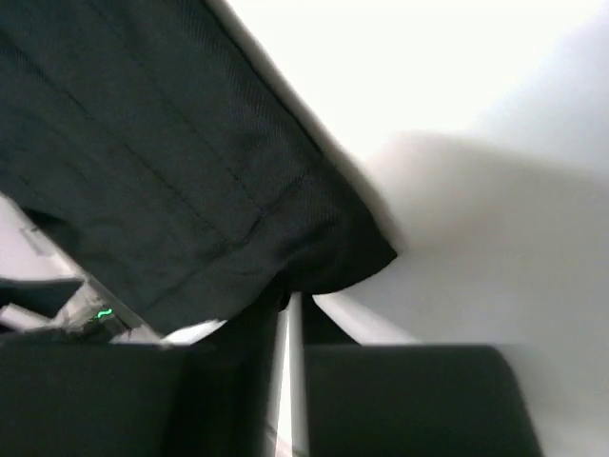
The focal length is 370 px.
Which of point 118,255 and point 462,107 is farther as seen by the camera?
point 118,255

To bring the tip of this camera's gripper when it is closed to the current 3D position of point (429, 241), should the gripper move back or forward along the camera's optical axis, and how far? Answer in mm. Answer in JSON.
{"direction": "back", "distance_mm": 47}

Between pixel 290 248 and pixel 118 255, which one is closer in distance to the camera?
pixel 290 248

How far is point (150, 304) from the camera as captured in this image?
294 millimetres

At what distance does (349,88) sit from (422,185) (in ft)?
0.10

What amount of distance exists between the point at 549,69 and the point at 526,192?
0.082 feet

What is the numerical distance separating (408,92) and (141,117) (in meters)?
0.13

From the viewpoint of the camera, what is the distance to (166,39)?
132mm

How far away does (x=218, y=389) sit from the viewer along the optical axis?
0.211 ft

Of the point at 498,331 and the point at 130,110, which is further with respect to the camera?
the point at 130,110

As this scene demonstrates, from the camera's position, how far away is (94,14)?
0.14 m

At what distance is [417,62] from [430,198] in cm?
3.3

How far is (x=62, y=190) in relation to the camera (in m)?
0.27

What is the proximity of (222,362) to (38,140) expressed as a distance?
0.26 metres

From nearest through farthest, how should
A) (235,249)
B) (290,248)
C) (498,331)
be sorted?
(498,331), (290,248), (235,249)

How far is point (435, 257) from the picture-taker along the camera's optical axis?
0.345 ft

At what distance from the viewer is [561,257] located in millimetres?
81

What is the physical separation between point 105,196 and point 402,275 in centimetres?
20.4

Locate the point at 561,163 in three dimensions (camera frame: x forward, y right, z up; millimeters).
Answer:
(69, 48, 13)

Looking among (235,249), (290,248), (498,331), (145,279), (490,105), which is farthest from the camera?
(145,279)

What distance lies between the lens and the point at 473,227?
9.1 centimetres

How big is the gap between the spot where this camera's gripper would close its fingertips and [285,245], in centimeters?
1.3

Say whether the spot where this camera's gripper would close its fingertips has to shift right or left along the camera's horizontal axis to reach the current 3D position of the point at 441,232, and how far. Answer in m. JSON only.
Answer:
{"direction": "right", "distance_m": 0.042}

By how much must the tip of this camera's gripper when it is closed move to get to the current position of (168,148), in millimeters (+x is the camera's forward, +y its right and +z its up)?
(20, -56, 56)

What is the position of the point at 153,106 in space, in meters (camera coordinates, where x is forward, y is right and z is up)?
(0.159, -0.065, 0.055)

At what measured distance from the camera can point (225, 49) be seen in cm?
12.0

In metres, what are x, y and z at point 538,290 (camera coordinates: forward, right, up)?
(0.090, 0.057, -0.014)
